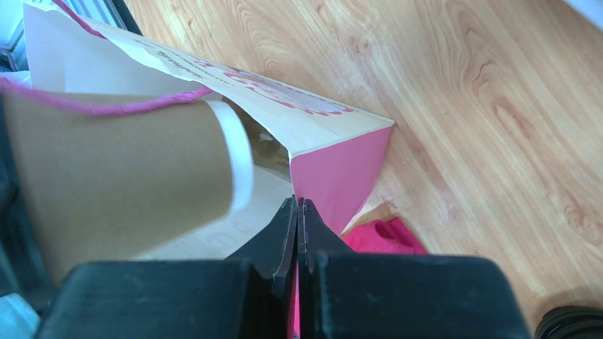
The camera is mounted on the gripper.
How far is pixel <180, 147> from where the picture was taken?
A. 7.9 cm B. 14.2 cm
B
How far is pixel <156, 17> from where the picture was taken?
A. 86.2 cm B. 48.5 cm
B
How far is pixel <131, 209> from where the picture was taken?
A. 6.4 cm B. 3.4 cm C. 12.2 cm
C
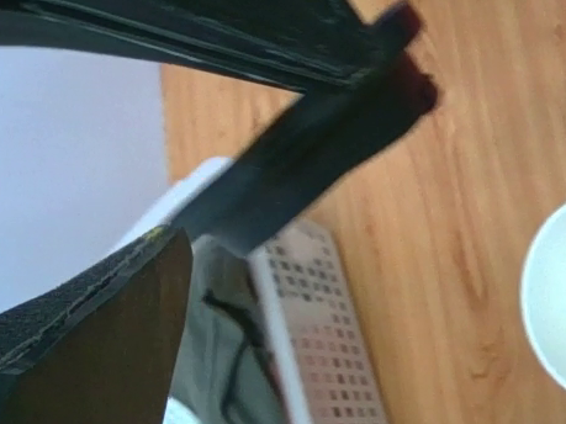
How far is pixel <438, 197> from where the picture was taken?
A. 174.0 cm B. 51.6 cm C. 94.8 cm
B
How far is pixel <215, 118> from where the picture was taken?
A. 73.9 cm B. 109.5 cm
A
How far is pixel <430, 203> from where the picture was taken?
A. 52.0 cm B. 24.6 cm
A
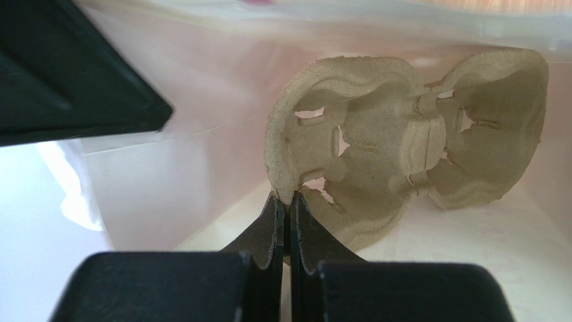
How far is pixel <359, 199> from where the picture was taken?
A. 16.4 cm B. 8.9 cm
A
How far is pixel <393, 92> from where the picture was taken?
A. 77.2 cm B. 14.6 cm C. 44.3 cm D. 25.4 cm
B
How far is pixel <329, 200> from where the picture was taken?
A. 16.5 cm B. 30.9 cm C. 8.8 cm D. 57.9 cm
A
